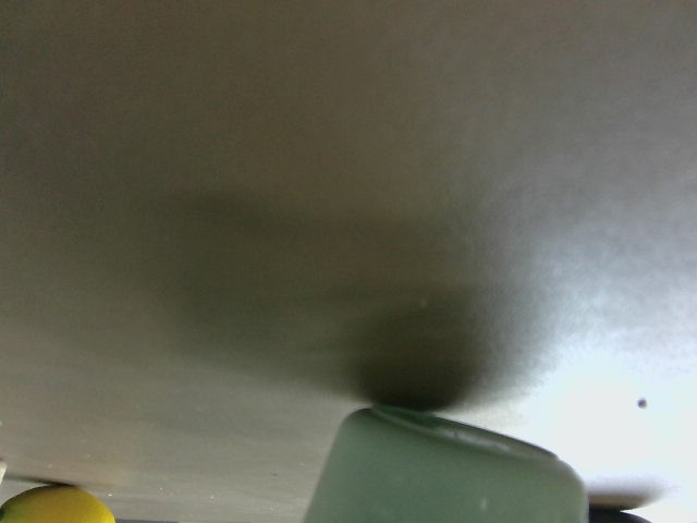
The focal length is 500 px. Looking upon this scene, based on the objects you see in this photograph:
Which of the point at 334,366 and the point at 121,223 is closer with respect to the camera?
the point at 121,223

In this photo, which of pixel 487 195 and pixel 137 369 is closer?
pixel 487 195

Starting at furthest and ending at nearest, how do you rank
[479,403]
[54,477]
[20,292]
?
[54,477]
[479,403]
[20,292]

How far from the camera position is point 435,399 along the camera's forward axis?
129mm

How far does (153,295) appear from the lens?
84 millimetres

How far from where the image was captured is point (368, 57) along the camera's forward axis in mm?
42

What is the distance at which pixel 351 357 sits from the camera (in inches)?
4.16

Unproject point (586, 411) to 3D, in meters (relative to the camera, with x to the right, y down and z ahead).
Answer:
(0.063, 0.040, 0.133)

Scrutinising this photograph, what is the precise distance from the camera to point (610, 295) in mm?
77

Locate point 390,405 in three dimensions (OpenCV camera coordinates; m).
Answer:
(0.011, 0.039, 0.136)

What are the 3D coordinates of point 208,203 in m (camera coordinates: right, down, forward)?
(-0.017, -0.007, 0.061)

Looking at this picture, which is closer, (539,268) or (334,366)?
(539,268)

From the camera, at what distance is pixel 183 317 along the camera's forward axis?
0.091m

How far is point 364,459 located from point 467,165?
0.076 m

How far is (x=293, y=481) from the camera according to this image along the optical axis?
0.927 feet

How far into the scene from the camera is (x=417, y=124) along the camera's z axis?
0.048 metres

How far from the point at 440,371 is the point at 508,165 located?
0.067 m

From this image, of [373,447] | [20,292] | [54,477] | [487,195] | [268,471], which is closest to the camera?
[487,195]

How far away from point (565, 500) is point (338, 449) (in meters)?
0.048

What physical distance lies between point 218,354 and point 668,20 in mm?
95

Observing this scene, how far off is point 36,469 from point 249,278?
292mm

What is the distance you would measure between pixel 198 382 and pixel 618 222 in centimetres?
10.2

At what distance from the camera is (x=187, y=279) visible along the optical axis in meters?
0.078
